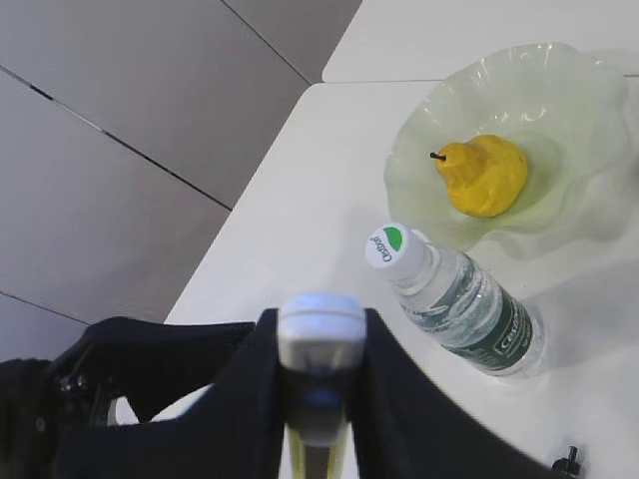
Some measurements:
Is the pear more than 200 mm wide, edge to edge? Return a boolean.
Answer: false
